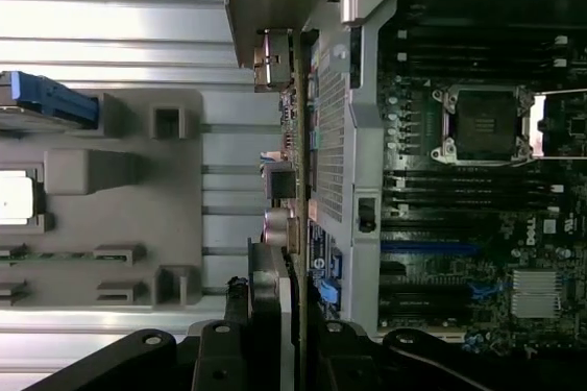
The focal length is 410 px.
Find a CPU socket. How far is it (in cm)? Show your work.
Position in the image: (485, 118)
Opposite edges: (442, 124), (526, 127)
Size in the image = √((526 − 442)² + (127 − 124)²) = 84 px
Actual size ≈ 8.1 cm
Depth = focal length × actual size / size in the image = 410 × 8.1 / 84 = 39.5 cm
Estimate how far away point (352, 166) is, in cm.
23.5
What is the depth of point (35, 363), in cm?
40.0
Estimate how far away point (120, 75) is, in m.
0.394
